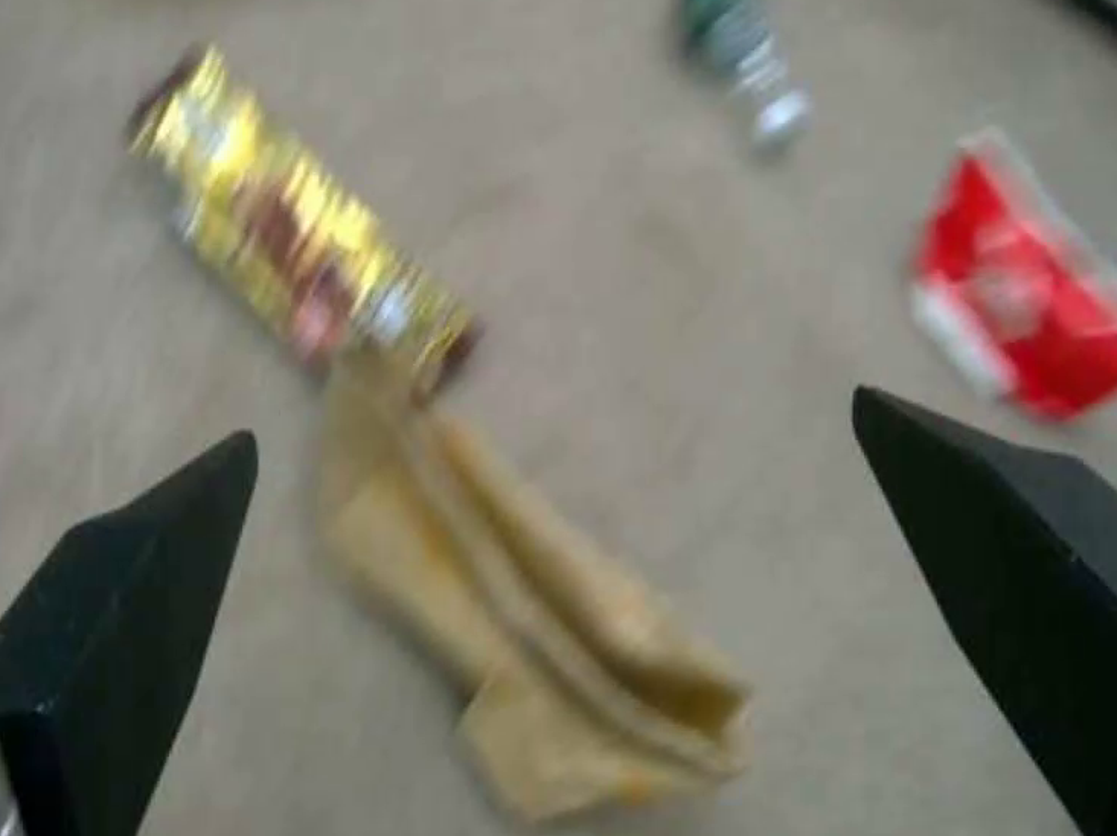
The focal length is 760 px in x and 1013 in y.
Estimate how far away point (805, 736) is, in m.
0.335
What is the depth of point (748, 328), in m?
0.489
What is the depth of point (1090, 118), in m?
0.938
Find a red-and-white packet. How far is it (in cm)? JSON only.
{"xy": [1030, 302], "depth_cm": 51.7}
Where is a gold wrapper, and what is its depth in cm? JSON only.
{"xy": [294, 224], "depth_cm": 39.4}
